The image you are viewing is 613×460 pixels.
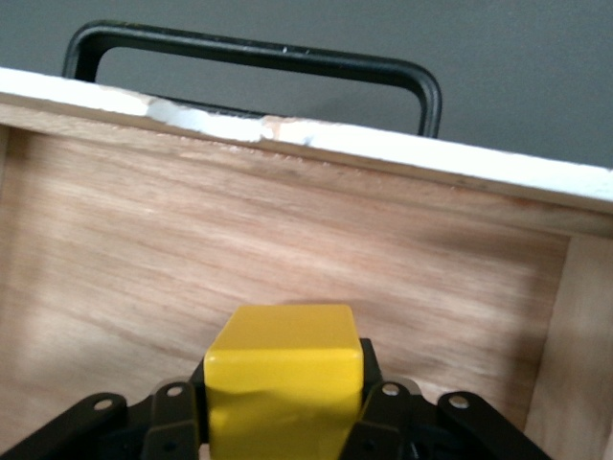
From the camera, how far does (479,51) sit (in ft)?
0.85

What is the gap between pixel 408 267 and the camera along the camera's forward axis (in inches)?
6.82

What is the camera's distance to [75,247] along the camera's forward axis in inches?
7.70

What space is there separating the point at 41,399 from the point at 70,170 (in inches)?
5.05

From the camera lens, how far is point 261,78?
0.28 meters

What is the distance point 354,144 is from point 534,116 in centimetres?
21.6

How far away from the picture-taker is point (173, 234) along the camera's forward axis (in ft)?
0.62

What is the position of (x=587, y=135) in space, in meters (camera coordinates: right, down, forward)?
(0.195, -0.067, 0.257)

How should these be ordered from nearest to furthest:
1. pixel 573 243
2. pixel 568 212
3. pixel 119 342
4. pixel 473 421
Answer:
pixel 473 421, pixel 568 212, pixel 573 243, pixel 119 342

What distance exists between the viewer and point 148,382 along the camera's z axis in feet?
0.64

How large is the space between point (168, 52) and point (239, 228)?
0.279 ft

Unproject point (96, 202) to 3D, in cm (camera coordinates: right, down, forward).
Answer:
(-11.1, -1.5, 19.3)

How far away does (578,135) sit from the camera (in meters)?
0.26

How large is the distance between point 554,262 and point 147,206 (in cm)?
19.6

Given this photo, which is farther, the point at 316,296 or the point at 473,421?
the point at 316,296

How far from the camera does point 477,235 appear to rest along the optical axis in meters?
0.17

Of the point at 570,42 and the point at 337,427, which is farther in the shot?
the point at 570,42
